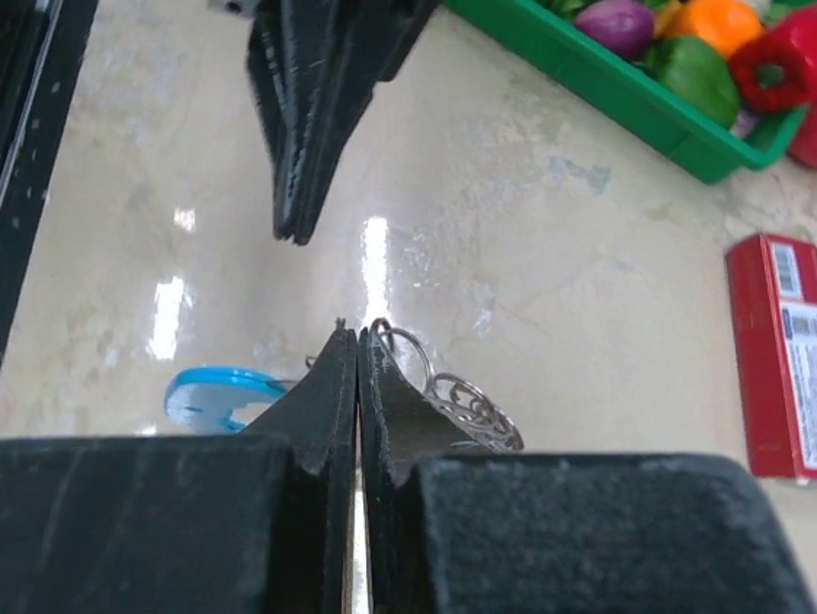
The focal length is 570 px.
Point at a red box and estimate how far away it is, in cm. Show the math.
Location: (774, 268)
Edges: (771, 234), (771, 476)
Apparent size = 476 - 234 = 242 px
Real size ≈ 18.3 cm
Depth = focal length · real size / apparent size = 570 · 18.3 / 242 = 43.1 cm
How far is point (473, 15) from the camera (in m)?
0.535
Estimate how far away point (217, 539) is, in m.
0.031
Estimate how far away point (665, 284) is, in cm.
46.9
